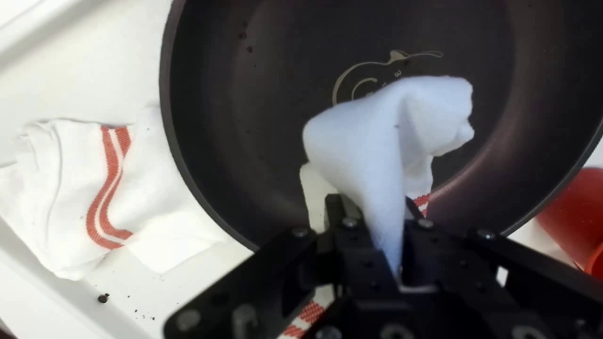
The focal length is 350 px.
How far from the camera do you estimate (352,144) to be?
131 millimetres

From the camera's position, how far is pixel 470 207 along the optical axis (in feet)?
1.07

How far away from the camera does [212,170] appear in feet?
0.94

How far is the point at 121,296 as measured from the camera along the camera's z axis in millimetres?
397

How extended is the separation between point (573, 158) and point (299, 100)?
0.742ft

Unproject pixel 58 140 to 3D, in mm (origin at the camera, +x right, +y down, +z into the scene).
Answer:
(-206, -25, 293)

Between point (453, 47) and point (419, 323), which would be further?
point (453, 47)

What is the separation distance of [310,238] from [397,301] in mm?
40

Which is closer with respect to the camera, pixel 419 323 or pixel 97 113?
pixel 419 323

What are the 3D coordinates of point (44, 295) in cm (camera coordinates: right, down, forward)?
(-29.5, 14.5, 39.7)

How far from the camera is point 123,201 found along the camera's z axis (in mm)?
283

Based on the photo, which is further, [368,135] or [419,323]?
[368,135]

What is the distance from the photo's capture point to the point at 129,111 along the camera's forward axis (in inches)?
11.48

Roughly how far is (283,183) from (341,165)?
7.66 inches

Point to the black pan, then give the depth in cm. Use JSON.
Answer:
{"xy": [254, 123], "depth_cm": 29.8}

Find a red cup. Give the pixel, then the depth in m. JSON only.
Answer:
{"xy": [572, 217], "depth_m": 0.298}

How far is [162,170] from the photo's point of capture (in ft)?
0.91

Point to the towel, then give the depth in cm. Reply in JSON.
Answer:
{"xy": [362, 137], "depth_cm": 12.9}

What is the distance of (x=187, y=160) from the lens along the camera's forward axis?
0.26 metres

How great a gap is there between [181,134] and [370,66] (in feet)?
0.52
